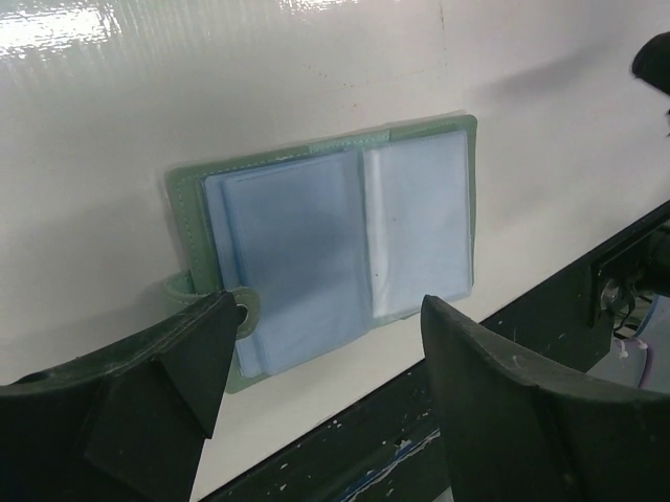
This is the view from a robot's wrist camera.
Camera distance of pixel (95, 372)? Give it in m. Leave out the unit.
0.075
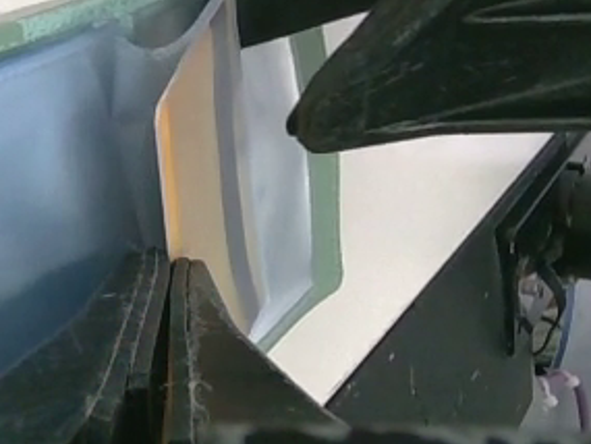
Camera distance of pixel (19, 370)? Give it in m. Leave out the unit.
0.088
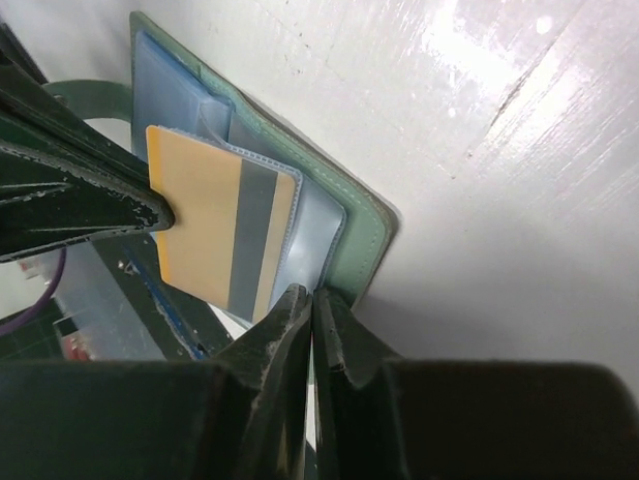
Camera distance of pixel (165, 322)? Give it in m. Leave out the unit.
0.303
